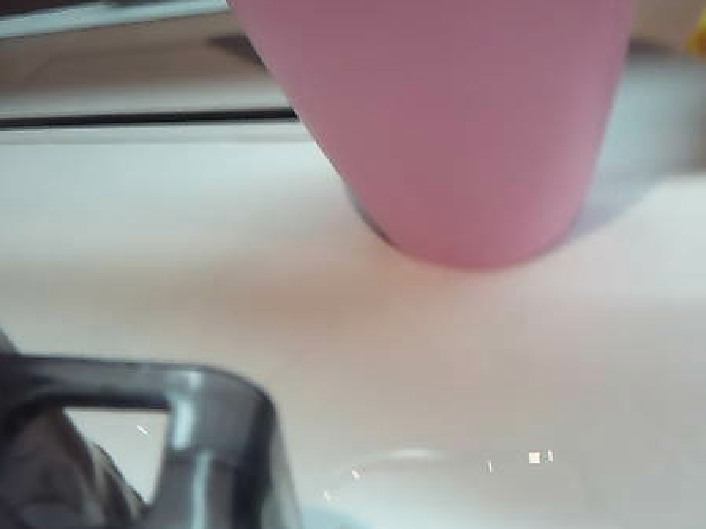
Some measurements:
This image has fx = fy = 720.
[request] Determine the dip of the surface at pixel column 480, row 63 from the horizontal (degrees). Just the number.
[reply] 83
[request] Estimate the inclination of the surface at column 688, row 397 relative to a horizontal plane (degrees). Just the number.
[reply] 0
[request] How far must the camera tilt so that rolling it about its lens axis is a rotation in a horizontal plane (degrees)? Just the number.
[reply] 50
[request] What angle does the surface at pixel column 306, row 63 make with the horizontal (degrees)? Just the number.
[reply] 84
